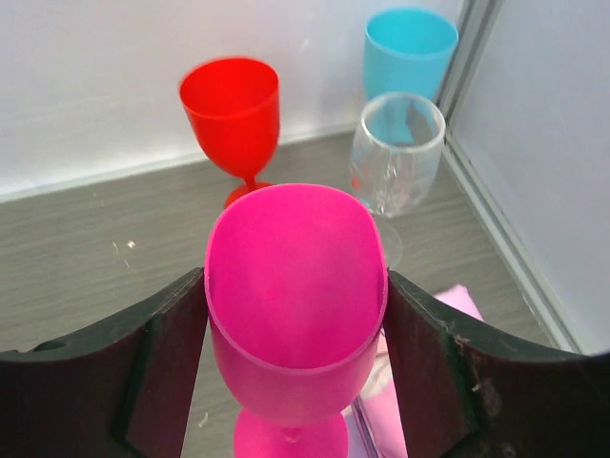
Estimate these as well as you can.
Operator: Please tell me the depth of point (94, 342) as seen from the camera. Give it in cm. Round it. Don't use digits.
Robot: eight centimetres
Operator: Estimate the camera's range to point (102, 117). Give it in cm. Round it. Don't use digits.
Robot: forty-three centimetres
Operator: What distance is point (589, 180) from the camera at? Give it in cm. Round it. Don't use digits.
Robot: thirty-four centimetres
